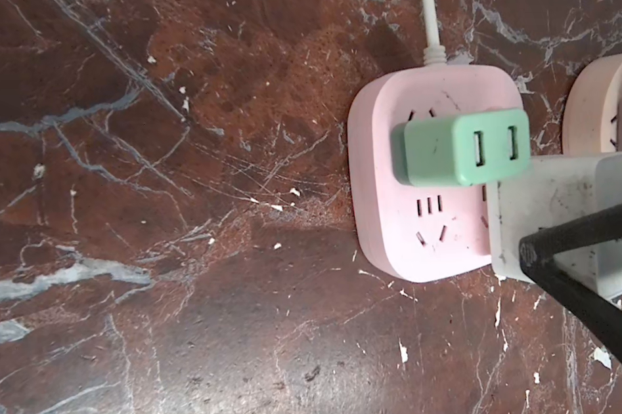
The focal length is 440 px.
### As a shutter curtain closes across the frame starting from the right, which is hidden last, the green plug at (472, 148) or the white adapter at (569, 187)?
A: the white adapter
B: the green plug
B: the green plug

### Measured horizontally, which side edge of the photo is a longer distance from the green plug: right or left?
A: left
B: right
A: left

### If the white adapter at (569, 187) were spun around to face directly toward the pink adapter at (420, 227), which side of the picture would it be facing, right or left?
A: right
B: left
B: left

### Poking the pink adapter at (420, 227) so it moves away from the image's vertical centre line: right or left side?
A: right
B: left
B: left

